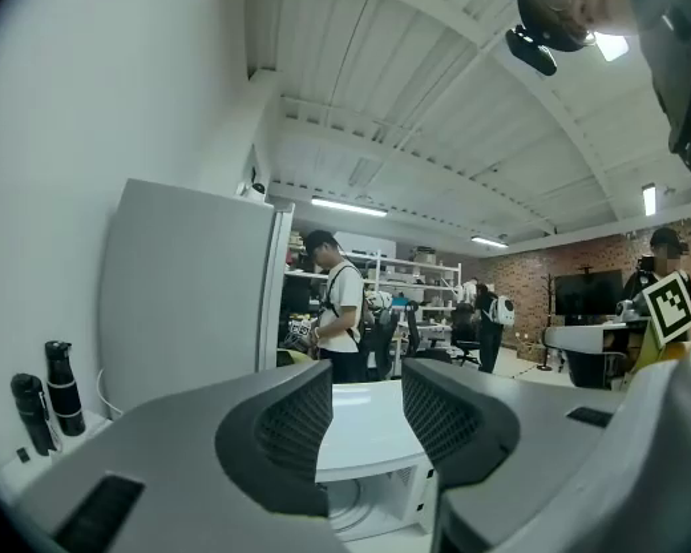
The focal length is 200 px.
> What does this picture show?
A wide-angle view past two gripper jaws into a workshop-like room with a few people, shelves, desks and a large grey cabinet or fridge.
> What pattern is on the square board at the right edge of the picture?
It has a blocky black-and-white marker pattern.
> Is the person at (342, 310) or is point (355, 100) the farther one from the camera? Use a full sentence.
Between the person at (342, 310) and point (355, 100), the greater distance from the camera belongs to point (355, 100).
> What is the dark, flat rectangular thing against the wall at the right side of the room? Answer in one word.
Screen
